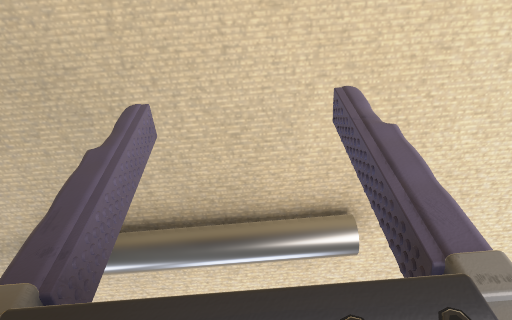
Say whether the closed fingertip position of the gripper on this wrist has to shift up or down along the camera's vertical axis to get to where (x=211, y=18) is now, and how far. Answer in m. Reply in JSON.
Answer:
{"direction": "up", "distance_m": 0.056}

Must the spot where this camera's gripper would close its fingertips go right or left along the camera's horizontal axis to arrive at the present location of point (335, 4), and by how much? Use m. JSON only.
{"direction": "right", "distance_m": 0.049}

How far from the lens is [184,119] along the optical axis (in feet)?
0.767

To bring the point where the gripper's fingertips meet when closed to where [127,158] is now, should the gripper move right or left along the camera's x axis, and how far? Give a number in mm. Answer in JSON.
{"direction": "left", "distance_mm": 40}

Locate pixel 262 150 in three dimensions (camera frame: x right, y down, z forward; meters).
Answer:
(0.004, -0.006, 0.248)

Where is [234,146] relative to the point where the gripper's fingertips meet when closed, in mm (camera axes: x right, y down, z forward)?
(-8, 13, 79)

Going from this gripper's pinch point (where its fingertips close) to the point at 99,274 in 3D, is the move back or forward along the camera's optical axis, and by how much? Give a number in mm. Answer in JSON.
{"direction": "back", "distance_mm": 65}

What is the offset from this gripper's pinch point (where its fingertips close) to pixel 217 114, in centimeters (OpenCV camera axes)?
(-1.8, -0.7, 6.6)

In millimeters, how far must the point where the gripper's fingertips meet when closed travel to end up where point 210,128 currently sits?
75

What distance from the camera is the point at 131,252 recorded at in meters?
0.260

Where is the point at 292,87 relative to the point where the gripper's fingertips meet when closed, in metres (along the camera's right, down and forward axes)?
(0.028, -0.023, 0.058)

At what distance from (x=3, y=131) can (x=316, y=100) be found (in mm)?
199

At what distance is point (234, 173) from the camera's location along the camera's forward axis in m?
0.257

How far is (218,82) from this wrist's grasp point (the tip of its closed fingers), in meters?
0.062

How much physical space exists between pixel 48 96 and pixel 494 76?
0.271 meters

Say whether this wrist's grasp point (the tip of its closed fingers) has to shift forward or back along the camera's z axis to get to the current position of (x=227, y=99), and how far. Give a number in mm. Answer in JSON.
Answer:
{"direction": "forward", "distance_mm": 61}

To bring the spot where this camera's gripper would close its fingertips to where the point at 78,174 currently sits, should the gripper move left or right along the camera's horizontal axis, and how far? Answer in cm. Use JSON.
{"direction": "left", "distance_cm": 5.0}

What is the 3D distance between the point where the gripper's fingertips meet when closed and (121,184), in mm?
66

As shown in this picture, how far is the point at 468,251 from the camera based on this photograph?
0.079 m

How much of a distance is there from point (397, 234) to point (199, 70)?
6.20 inches
